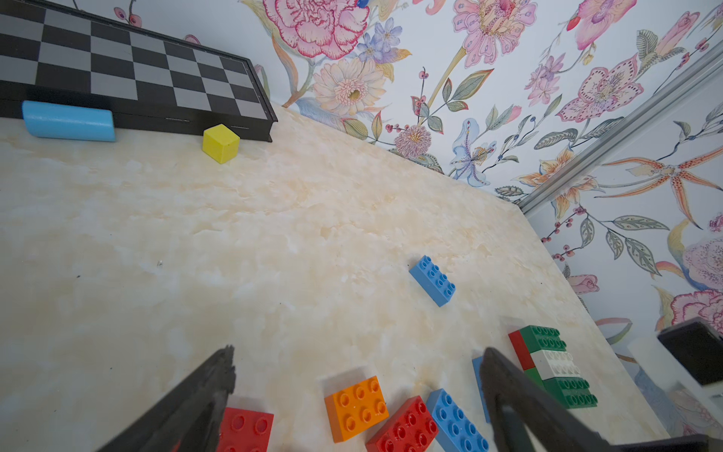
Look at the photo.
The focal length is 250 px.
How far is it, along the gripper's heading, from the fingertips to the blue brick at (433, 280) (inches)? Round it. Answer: 9 inches in the pointing direction.
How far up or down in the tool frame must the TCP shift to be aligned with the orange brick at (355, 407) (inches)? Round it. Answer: Shift 5 inches down.
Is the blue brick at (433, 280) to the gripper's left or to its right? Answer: Right, that's it.
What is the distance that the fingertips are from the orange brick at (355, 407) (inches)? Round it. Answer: 6 inches from the fingertips.
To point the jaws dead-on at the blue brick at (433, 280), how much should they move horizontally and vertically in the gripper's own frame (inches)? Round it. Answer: Go 4 inches right and 6 inches down.
